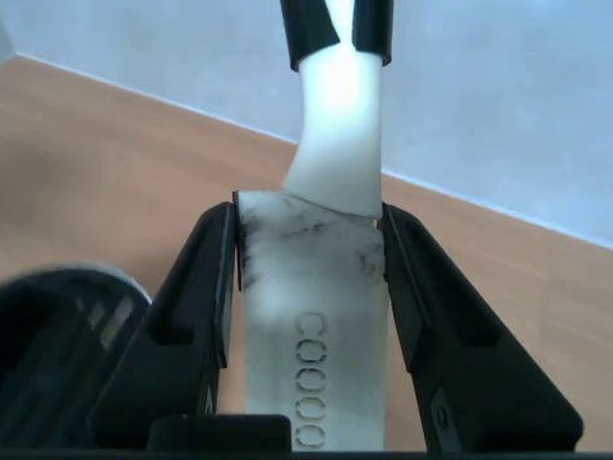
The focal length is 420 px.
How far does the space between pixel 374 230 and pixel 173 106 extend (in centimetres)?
72.6

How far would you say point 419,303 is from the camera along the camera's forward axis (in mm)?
91

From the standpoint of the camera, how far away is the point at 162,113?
744mm

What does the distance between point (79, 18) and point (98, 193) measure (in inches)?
14.02

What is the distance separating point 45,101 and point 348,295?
0.87 meters

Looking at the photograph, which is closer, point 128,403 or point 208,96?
point 128,403

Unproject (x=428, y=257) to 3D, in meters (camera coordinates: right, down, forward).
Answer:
(0.029, 0.007, 0.104)

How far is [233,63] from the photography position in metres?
0.63

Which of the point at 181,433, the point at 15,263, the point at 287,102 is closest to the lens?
the point at 181,433

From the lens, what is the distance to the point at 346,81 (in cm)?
11.4

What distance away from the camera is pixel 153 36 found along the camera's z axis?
664 mm

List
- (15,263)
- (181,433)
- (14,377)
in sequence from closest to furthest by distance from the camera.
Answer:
(181,433), (14,377), (15,263)

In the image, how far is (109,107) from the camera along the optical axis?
0.75 m

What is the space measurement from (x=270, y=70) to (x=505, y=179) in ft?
1.17

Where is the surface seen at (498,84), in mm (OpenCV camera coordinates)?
(216, -164, 489)

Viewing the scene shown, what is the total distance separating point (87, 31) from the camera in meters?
0.73

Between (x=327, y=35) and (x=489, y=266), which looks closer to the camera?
(x=327, y=35)

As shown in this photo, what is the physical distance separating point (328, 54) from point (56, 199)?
1.969ft

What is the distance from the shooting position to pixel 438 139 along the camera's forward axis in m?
0.56

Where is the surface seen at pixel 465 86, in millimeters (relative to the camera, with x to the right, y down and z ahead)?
(186, -169, 506)

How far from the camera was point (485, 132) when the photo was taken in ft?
1.75
